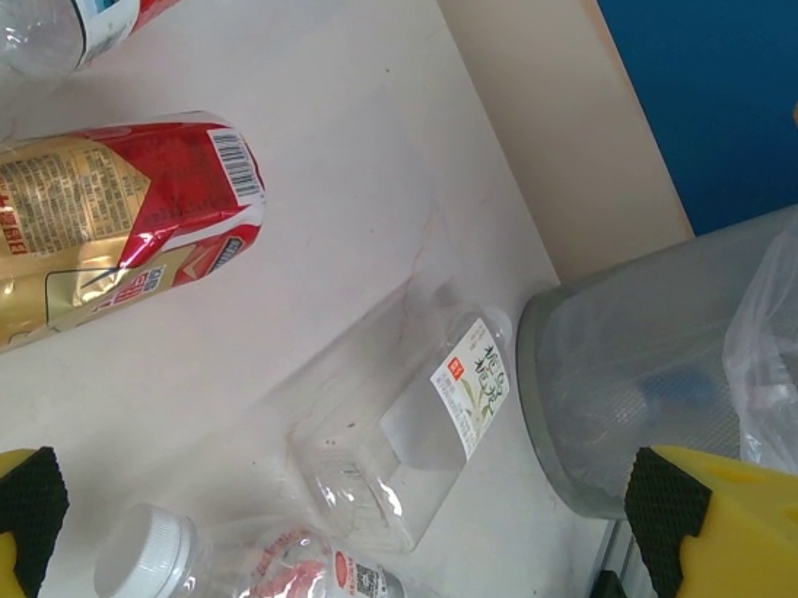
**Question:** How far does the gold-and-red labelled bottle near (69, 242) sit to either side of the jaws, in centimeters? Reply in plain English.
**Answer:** To be in line with the gold-and-red labelled bottle near (69, 242), the fingertips should slide 8.8 cm to the left.

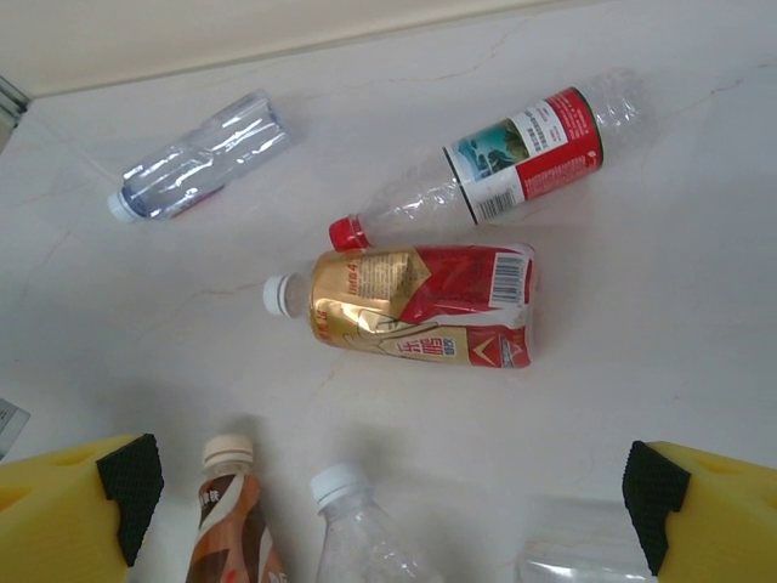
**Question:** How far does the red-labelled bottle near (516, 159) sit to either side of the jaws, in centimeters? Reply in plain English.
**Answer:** To be in line with the red-labelled bottle near (516, 159), the fingertips should slide 7.9 cm to the right.

